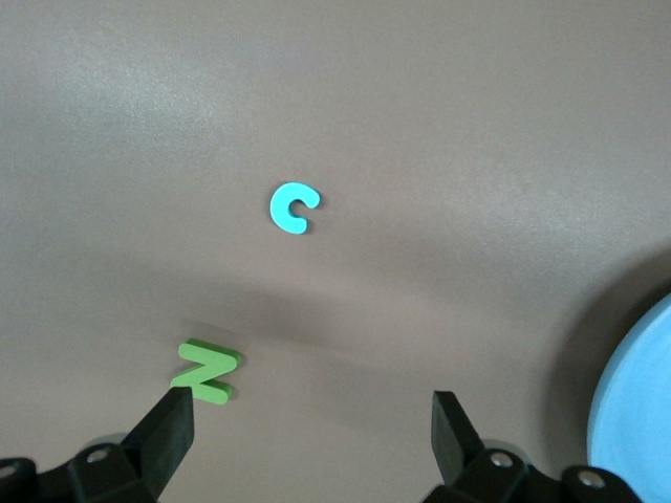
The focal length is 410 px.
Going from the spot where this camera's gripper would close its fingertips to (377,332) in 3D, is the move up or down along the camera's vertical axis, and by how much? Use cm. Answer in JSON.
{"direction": "up", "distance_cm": 2.1}

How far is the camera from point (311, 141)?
7.96 inches

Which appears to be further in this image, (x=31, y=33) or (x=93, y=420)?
(x=93, y=420)

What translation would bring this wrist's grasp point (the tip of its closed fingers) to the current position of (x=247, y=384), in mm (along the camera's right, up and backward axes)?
(-40, -9, -62)

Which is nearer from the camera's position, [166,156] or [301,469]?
[166,156]

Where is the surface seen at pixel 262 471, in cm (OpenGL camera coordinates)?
(-4.4, -12.6, -23.5)

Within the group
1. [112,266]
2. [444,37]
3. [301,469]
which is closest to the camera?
[444,37]

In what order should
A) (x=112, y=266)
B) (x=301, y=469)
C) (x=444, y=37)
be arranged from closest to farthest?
1. (x=444, y=37)
2. (x=112, y=266)
3. (x=301, y=469)

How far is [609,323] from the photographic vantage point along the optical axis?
0.219m

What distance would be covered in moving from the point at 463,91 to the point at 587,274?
4.56 inches

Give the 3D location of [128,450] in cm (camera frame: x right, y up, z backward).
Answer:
(-5.9, -5.5, -11.3)

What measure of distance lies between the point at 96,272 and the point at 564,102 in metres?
0.255

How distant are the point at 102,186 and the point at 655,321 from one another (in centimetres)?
28.0

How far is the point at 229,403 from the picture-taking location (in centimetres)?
22.8

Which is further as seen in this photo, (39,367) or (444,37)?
(39,367)

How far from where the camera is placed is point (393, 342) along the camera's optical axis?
0.221 m

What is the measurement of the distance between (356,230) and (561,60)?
0.129 m

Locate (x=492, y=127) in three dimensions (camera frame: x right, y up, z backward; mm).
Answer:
(76, 64, -201)

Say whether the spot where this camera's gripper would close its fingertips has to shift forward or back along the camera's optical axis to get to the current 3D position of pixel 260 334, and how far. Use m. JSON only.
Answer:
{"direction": "forward", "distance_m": 0.056}

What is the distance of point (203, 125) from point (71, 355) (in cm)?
14.7

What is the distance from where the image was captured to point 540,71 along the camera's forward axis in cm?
19.6

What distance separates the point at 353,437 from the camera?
23.1cm

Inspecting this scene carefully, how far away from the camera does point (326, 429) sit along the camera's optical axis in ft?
0.756

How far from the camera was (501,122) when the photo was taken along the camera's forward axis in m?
0.201

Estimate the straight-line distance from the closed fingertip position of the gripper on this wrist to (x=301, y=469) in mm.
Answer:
95

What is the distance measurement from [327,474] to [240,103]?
21.0cm

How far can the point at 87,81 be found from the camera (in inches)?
7.77
